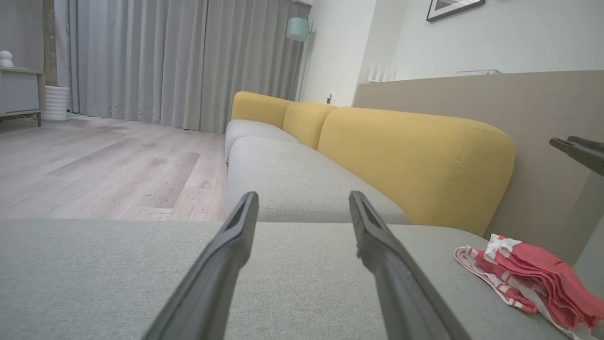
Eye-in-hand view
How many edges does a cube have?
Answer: A cube has 12 edges.
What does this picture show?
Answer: It shows a living room seen from just above a grey sofa with yellow backrests, with a gripper's two dark fingers in front and a folded red and white cloth item on the seat.
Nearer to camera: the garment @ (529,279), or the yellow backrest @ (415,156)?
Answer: The garment is the nearer one.
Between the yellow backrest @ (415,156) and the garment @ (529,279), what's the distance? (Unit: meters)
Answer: It's about 0.565 metres.
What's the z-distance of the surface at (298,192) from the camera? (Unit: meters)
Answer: Around 0.684 metres.
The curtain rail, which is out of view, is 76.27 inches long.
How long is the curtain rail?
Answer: The curtain rail is 76.27 inches long.
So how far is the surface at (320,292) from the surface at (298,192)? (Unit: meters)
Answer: Close to 0.419 metres.
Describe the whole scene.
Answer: Two dark gripper fingers reach over a grey sofa seat, with a folded red and white cloth item lying to the right. The sofa stretches away with rounded yellow backrests along a beige panel and a white wall. Beyond it are a pale wood floor, long grey curtains and a light blue-green lamp.
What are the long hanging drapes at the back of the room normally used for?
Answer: Covering windows and blocking light
